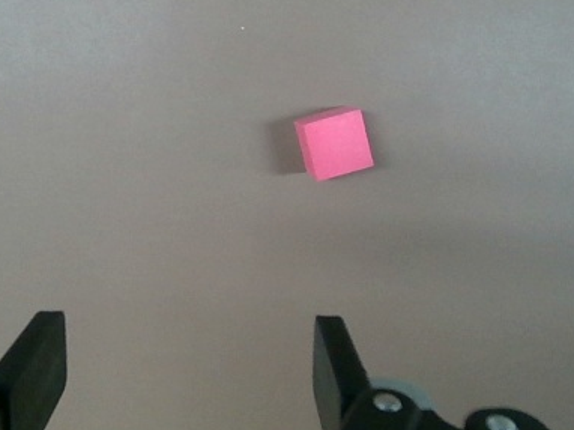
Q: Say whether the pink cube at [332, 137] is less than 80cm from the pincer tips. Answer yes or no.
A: Yes
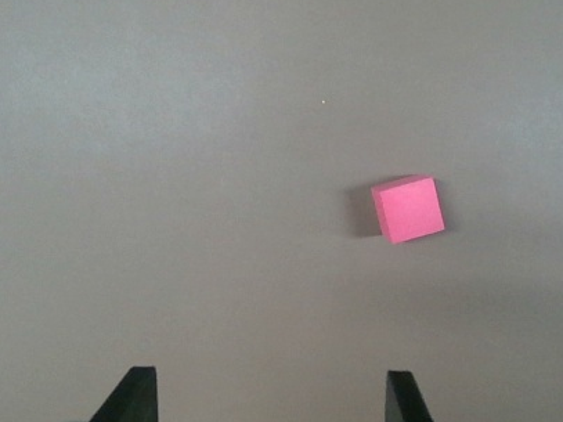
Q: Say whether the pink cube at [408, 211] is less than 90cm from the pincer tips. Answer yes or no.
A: Yes
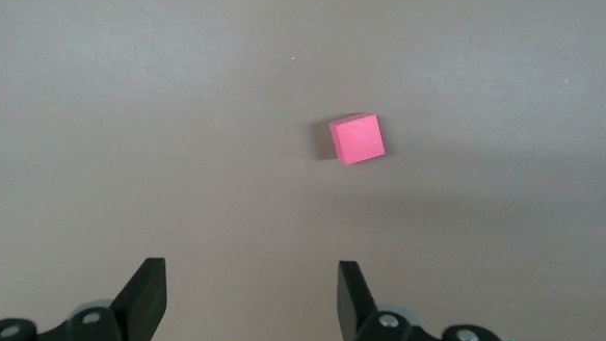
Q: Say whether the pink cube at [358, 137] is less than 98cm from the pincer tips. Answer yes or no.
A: Yes
